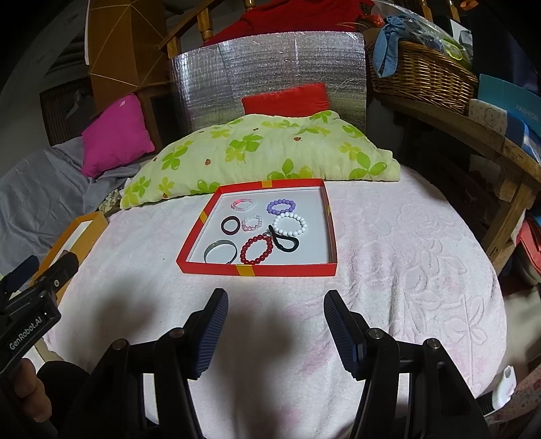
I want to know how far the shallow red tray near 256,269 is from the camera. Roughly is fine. 31 cm
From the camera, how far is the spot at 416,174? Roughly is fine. 56 cm
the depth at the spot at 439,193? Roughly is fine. 47 cm
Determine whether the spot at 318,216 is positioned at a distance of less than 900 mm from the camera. yep
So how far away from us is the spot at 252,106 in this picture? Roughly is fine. 87 cm
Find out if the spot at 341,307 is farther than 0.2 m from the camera nope
